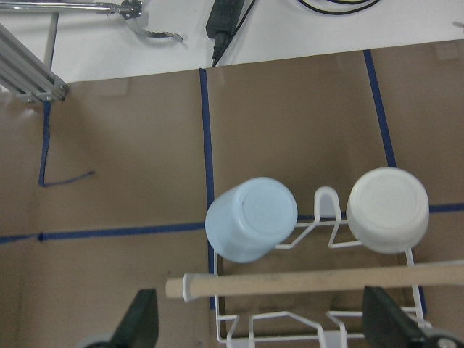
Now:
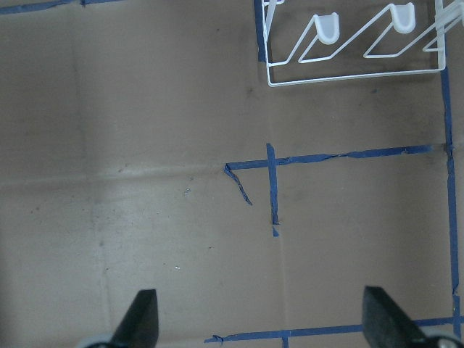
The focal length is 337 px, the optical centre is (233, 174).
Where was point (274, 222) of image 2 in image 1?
out of view
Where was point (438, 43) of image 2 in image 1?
[415, 303]
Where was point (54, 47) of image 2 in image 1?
[5, 280]
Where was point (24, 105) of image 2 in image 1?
out of view
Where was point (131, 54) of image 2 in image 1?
[77, 293]
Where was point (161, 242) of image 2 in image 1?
out of view
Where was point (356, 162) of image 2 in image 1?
out of view
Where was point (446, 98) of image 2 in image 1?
out of view
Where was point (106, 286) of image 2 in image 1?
out of view
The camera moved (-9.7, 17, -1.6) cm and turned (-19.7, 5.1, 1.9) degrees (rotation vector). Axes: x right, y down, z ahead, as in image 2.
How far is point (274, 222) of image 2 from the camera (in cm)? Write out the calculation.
Same point in image 1: out of view, so can't triangulate
Estimated depth ≈ 46.1 cm
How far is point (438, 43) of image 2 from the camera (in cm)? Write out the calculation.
Same point in image 1: (415, 303)
Lens distortion: small
Corrected for the turn = (415, 303) rotated by (19.7, -5.1, -1.9) degrees = (370, 174)
Parallax in y = 174 - 43 = 131 px
Pixels from centre = 174 - 174 = 0 px
Depth = (focal length · move down - pixels from centre · move ahead) / parallax = (337 · 17 - 0 · (-1.6)) / 131 = (5729 - 0) / 131 = 5729 / 131 = 43.7 cm
